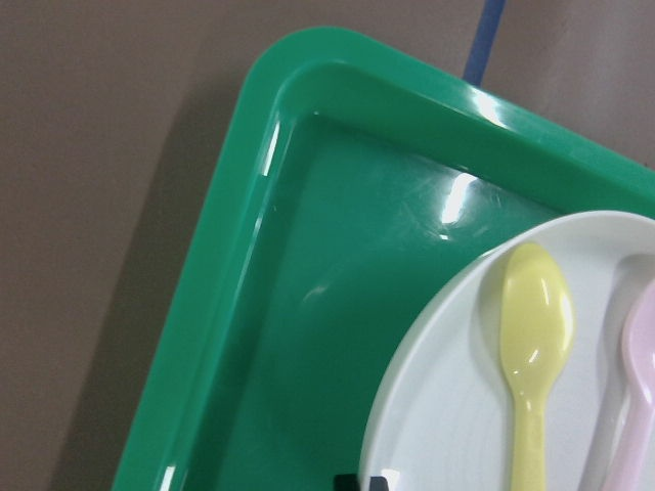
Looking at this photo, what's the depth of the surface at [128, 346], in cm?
17.7cm
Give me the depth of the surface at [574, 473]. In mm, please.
182mm
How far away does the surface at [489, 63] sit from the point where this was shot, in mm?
232mm
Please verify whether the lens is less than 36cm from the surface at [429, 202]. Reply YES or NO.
YES
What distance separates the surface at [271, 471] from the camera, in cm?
18.9cm
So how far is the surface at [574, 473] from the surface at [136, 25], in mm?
241mm
